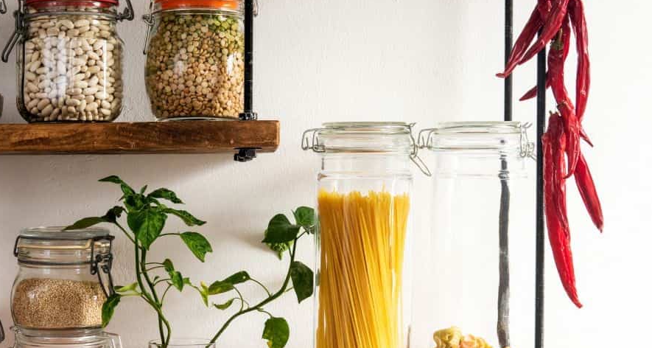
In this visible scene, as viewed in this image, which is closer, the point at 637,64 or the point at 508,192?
the point at 508,192

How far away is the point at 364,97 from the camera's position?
3.55ft

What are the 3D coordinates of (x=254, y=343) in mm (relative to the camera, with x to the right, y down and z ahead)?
(-100, 236, 1070)

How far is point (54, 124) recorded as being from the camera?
2.86ft

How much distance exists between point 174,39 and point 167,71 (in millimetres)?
38

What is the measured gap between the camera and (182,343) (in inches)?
37.3

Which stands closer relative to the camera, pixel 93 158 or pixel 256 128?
pixel 256 128

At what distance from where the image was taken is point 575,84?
0.99 meters

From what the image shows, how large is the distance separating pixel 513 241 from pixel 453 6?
1.21 feet

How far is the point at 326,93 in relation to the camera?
1077mm

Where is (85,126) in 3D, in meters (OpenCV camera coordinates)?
(-0.27, -0.05, 0.87)

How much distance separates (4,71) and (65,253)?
11.2 inches

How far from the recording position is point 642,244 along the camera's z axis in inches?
43.1

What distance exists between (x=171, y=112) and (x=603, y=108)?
599mm

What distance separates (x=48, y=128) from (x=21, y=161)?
0.22m

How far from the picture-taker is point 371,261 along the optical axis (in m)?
0.88

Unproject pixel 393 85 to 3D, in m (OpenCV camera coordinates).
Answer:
(0.09, -0.12, 1.08)

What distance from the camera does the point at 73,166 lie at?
106 cm

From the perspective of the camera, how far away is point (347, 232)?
0.88 metres

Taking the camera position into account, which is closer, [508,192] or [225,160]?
[508,192]

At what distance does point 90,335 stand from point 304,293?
267 mm
